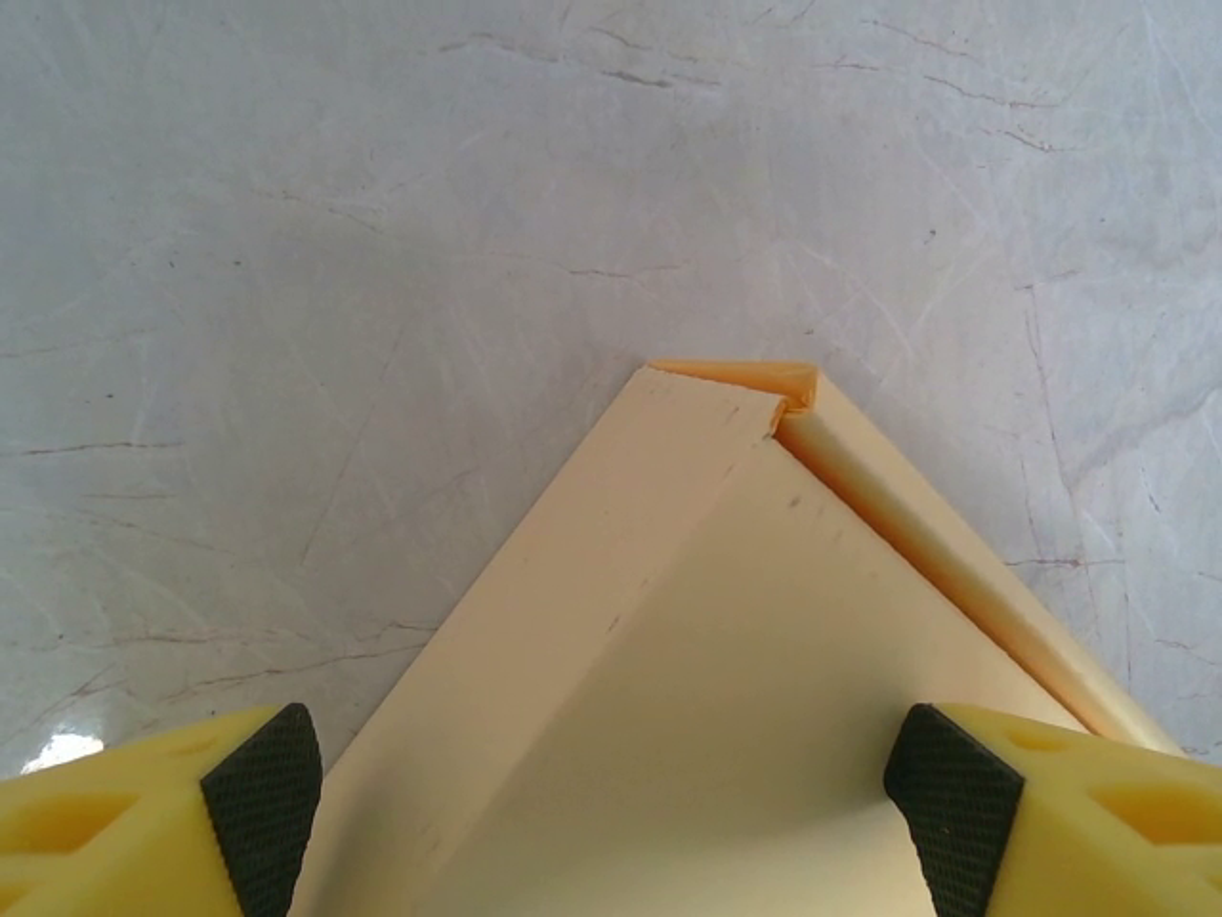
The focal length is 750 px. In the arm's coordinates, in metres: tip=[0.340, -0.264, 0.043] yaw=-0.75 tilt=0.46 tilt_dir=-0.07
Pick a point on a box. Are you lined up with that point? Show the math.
Box: pixel (726, 650)
Spot straight below the gripper: (606, 744)
Gap right in the image ≈ 0.007 m
Gap up in the image ≈ 0.017 m
Image right, in the arm's axes = (cos(yaw), sin(yaw)) = (cos(-0.75), sin(-0.75)) = (0.732, -0.682)
Image up, in the arm's axes = (-sin(yaw), cos(yaw)) = (0.682, 0.732)
Move = gap right × image right + gap up × image up = 0.007 × (0.732, -0.682) + 0.017 × (0.682, 0.732) = (0.017, 0.008) m
Goal = tip + move = (0.340, -0.264) + (0.017, 0.008) = (0.357, -0.256) m
Length of the move = √(0.017² + 0.008²) = 0.019 m
Lined up (within 0.02 m)? 0.019 < 0.02, so yes
